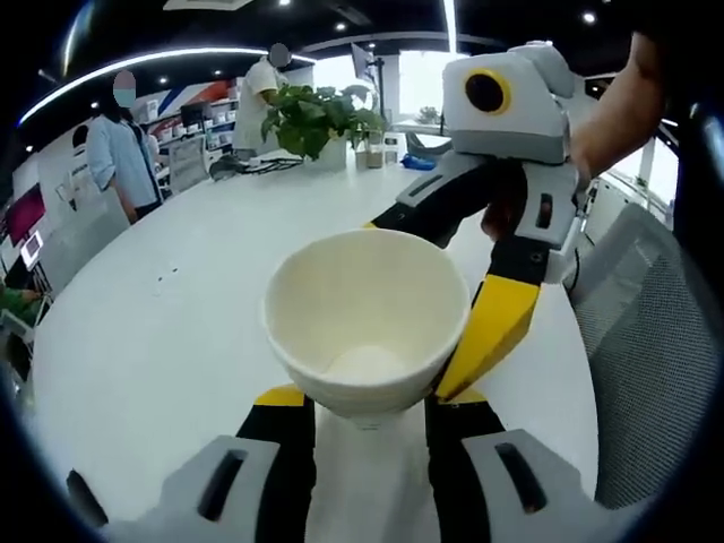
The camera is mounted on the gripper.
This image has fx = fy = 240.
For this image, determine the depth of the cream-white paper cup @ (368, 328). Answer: I'd say 11.7 cm.
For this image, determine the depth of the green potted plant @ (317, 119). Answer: I'd say 54.4 cm.
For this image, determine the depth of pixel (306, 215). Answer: I'd say 44.1 cm.
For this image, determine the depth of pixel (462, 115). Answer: I'd say 11.4 cm.
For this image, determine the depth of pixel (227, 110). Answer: I'd say 384.7 cm.
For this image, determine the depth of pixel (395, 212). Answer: I'd say 14.3 cm.
